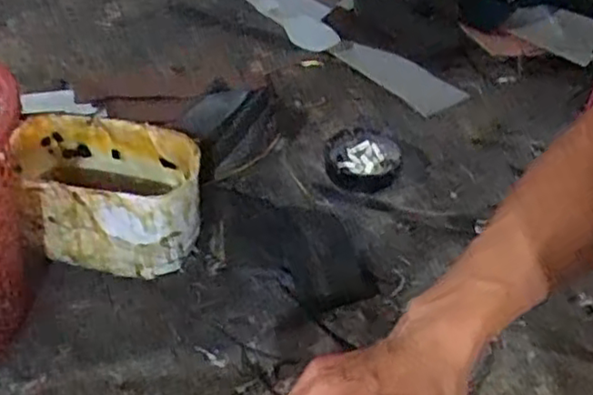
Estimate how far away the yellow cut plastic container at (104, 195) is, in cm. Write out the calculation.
Edge pixels: (12, 162), (200, 162)
Real size: about 20.2 cm
Size in the image = 200 - 12 = 188 px
Focal length: about 650 px
Depth = focal length * real size / size in the image = 650 * 20.2 / 188 = 69.8 cm
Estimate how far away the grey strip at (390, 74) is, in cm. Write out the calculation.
Edge pixels: (340, 42), (452, 107)
Real size: about 20.6 cm
Size in the image = sqrt((452 - 340)^2 + (107 - 42)^2) = 129 px
Depth = focal length * real size / size in the image = 650 * 20.6 / 129 = 103.8 cm
